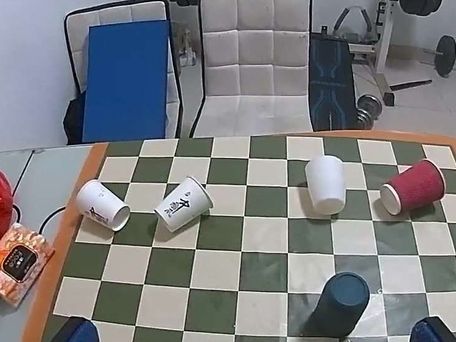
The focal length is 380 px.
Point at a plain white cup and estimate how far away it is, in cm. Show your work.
Position in the image: (327, 177)
Endpoints: (323, 156), (328, 215)
Size in the image = sqrt((328 - 323)^2 + (215 - 156)^2) = 59 px
Actual size: about 10.9 cm
Depth = focal length * actual size / size in the image = 380 * 10.9 / 59 = 70.2 cm
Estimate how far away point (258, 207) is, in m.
0.717
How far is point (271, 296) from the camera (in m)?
0.604
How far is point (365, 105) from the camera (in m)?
1.972
